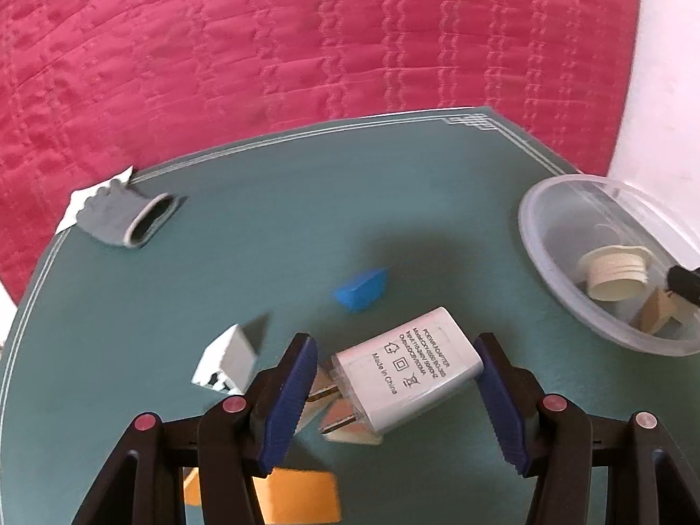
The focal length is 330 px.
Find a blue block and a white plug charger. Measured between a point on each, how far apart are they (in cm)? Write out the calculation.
Blue block: at (363, 291), depth ≈ 22.0 cm
White plug charger: at (414, 365), depth ≈ 9.9 cm
Gap across the image ≈ 3.0 cm
Depth gap = 22.0 - 9.9 = 12.1 cm
Total distance = √(gap across the image² + depth gap²) = √(3.0² + 12.1²) = 12.5 cm
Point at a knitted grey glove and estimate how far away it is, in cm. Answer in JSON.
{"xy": [118, 216], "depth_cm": 28.8}
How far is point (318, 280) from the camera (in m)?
0.249
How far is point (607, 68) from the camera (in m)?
0.588
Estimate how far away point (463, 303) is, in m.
0.234
